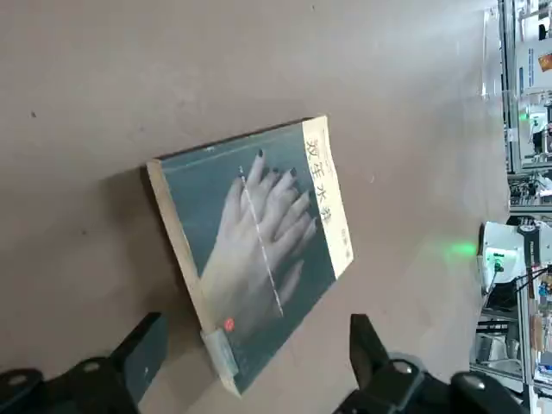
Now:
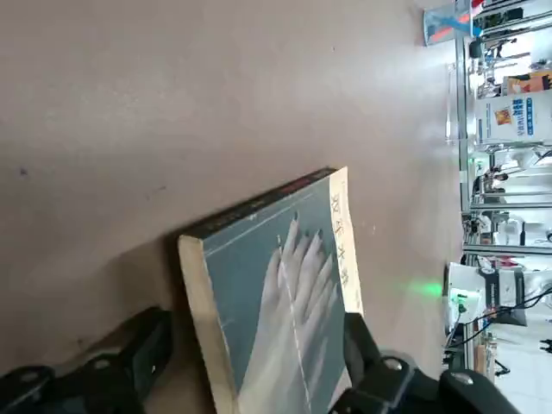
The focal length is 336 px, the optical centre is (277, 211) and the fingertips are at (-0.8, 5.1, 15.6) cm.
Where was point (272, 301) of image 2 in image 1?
[234, 218]
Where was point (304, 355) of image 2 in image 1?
[275, 269]
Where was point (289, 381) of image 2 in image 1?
[256, 284]
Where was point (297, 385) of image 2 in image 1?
[265, 290]
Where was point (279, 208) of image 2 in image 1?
[240, 145]
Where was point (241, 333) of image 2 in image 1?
[200, 235]
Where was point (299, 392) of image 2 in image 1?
[269, 296]
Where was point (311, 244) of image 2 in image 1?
[281, 179]
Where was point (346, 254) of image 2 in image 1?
[328, 195]
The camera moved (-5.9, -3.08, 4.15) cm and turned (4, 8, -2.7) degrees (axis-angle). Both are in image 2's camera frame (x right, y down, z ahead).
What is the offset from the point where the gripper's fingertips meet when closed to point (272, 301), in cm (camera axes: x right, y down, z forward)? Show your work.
Same point in image 1: (234, 218)
Lens distortion: small
Without the rotation = (234, 218) rotated by (-4, -8, 2.7) degrees = (184, 239)
Parallax in x = 184 − 272 = -88 px
Pixels from centre = 184 − 277 = -93 px
Depth = (focal length × move right − pixels from centre × move ahead) ÷ parallax = (336 × (-5.9) − (-93) × 4.15) ÷ (-88) = (-1982.4 − (-385.95)) ÷ (-88) = -1596.45 ÷ (-88) = 18.1 cm
Right of the camera = (x − centre x) × depth ÷ focal length = (272 − 277) × 18.1 ÷ 336 = -0.3 cm
Down from the camera = (y − centre y) × depth ÷ focal length = (301 − 211) × 18.1 ÷ 336 = 4.8 cm
Offset = (right, down, depth) − fingertips = (-0.3, 4.8, 18.1) − (-0.8, 5.1, 15.6) = (0.5, -0.3, 2.5) cm
Between the fingers? no
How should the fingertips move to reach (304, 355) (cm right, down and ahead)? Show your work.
Same point in image 1: (275, 269)
Lens distortion: small
Without the rotation = (275, 269) rotated by (-4, -8, 2.7) degrees = (224, 293)
Parallax in x = 224 − 304 = -80 px
Pixels from centre = 224 − 277 = -53 px
Depth = (focal length × move right − pixels from centre × move ahead) ÷ parallax = (336 × (-5.9) − (-53) × 4.15) ÷ (-80) = (-1982.4 − (-219.95)) ÷ (-80) = -1762.45 ÷ (-80) = 22.0 cm
Right of the camera = (x − centre x) × depth ÷ focal length = (304 − 277) × 22.0 ÷ 336 = 1.8 cm
Down from the camera = (y − centre y) × depth ÷ focal length = (355 − 211) × 22.0 ÷ 336 = 9.4 cm
Offset = (right, down, depth) − fingertips = (1.8, 9.4, 22.0) − (-0.8, 5.1, 15.6) = (2.6, 4.3, 6.4) cm
Between the fingers? no
